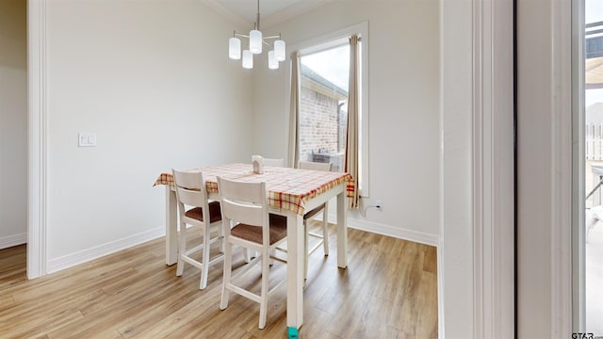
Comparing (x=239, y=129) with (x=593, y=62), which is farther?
(x=239, y=129)

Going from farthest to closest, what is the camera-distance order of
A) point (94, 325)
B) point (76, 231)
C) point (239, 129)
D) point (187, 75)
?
1. point (239, 129)
2. point (187, 75)
3. point (76, 231)
4. point (94, 325)

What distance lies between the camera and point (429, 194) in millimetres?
2557

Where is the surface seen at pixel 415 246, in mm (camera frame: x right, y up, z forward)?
(1187, -803, 2523)

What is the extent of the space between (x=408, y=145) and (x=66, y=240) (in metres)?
3.37

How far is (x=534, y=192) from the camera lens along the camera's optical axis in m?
0.58

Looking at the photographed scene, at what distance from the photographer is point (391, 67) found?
270 cm

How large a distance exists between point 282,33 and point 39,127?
2.91 metres

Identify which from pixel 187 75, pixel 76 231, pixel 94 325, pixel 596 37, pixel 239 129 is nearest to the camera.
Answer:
pixel 596 37

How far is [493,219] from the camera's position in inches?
23.3

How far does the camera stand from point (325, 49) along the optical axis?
10.8ft

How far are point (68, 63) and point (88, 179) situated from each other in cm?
100

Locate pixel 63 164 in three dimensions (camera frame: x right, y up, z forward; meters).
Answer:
(-2.02, 0.04, 2.05)

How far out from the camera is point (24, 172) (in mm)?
2533

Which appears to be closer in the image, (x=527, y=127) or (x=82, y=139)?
(x=527, y=127)

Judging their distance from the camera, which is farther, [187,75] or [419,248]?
[187,75]

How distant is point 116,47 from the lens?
7.69ft

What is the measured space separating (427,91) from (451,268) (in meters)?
2.31

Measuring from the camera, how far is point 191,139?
10.1 ft

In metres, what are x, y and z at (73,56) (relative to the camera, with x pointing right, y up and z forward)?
(-1.96, 0.97, 2.07)

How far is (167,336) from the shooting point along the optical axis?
1.35 metres

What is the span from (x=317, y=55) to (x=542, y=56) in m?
3.17

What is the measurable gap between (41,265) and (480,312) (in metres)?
2.88
